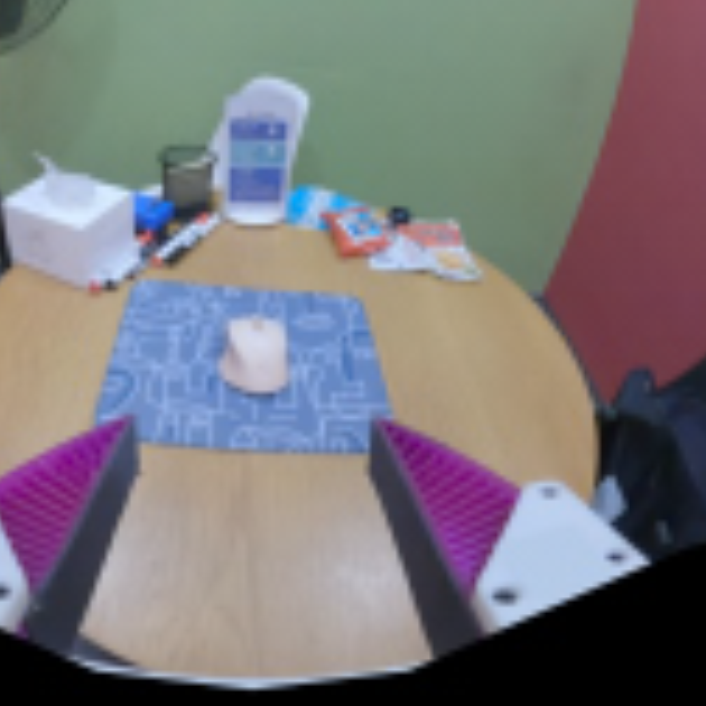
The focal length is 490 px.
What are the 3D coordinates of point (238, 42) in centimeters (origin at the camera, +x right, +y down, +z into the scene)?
(-30.5, -88.7, 117.8)

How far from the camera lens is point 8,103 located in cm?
113.2

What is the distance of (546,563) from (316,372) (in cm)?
47.0

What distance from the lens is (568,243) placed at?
187.4 cm

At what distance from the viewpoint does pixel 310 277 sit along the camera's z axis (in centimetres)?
68.1

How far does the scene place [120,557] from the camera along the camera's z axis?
0.35m

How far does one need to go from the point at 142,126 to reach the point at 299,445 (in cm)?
128.8

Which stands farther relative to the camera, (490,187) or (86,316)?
(490,187)

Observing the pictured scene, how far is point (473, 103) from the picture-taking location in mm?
1432

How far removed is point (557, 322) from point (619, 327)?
14.65 inches

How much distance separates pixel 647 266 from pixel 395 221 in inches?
45.27

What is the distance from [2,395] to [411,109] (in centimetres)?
141.4

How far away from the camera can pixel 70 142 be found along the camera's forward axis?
1284 millimetres

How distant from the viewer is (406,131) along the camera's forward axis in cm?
147.0

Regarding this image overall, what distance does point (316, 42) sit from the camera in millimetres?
1222

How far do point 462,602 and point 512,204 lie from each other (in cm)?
184.3

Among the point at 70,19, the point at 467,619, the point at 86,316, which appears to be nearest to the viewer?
the point at 467,619

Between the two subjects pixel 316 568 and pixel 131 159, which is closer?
pixel 316 568

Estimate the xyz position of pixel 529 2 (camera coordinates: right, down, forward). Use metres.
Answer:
(0.640, -1.051, 1.204)

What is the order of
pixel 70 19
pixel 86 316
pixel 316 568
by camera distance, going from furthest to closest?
pixel 70 19
pixel 86 316
pixel 316 568

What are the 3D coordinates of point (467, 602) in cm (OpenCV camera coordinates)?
(2.4, 4.8, 8.2)

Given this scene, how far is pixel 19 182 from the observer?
133.8 cm

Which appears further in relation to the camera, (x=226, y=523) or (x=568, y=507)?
(x=226, y=523)
